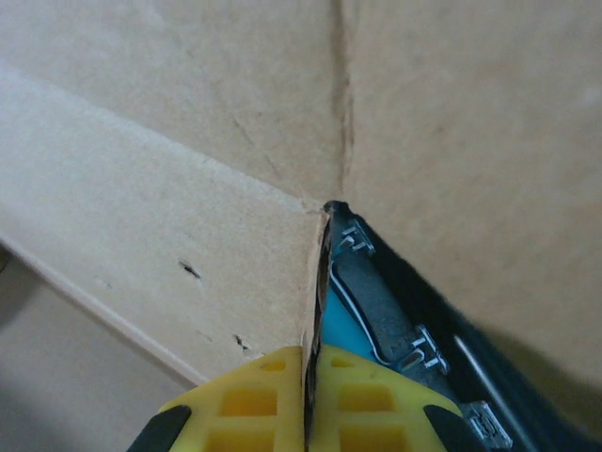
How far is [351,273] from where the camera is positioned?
11.90 inches

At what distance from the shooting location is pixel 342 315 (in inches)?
10.04

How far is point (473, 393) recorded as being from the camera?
0.218m

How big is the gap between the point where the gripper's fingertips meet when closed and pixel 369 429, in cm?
3.6

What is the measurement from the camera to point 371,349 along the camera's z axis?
253 mm

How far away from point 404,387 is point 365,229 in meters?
0.216

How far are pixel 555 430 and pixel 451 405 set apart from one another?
0.181 meters

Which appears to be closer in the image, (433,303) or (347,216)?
(433,303)

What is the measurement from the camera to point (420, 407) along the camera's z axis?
62mm

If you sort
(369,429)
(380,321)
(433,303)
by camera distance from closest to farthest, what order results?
(369,429) → (433,303) → (380,321)

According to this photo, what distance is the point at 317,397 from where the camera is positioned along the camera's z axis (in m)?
0.066

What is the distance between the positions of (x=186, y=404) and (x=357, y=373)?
0.110 feet

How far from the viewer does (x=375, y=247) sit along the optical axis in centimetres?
27.3

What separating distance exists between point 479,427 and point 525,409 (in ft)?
0.118

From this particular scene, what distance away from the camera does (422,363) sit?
0.242 meters

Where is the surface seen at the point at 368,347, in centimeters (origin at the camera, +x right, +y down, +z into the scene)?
(4.5, 8.2, 25.0)

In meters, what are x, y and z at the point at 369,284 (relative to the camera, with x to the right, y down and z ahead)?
(0.054, 0.047, 0.298)

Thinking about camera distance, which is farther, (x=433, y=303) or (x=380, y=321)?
(x=380, y=321)

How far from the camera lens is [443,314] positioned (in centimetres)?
22.4

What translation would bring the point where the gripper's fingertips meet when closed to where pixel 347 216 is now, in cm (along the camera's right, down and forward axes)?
(3.5, -4.4, 20.4)

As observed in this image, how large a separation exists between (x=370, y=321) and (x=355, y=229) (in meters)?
0.072

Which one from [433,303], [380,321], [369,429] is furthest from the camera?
[380,321]

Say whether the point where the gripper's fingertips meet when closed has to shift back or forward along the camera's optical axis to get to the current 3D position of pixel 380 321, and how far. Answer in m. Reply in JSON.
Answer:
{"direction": "forward", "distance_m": 0.190}

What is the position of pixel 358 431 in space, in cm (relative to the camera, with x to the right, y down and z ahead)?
(0.9, 3.3, 5.9)
